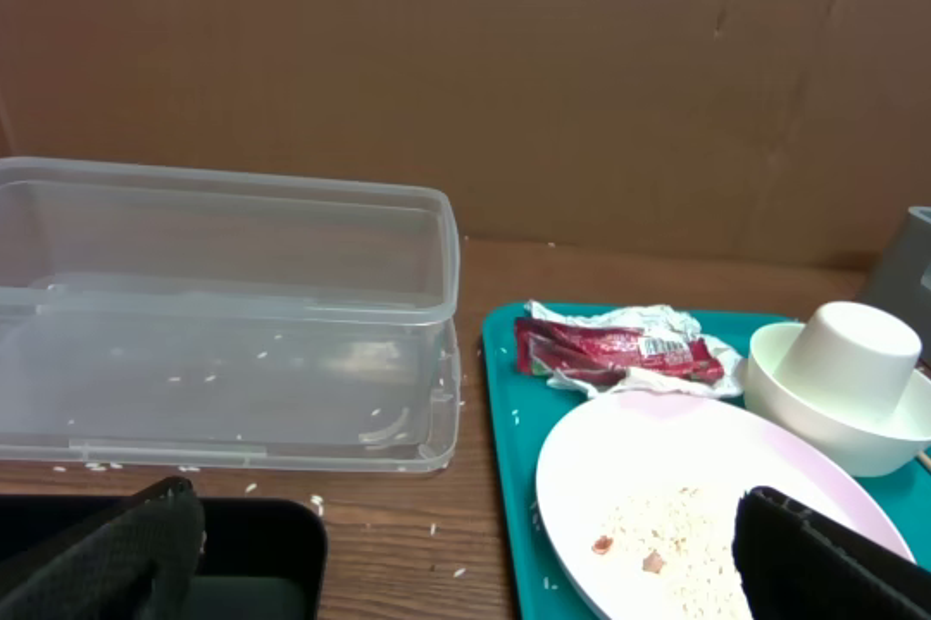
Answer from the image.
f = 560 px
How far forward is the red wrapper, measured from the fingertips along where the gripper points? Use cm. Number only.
25.7
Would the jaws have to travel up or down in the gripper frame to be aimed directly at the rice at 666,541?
down
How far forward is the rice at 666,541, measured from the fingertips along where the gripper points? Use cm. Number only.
13.1
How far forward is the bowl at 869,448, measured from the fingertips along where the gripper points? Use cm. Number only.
18.1
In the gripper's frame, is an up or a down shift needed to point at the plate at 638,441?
down
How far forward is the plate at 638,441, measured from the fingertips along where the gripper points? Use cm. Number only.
19.8
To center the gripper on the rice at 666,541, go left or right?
right
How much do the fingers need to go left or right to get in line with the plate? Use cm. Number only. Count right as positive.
10.2
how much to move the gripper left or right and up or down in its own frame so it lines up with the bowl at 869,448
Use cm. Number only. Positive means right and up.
22.9, -13.9
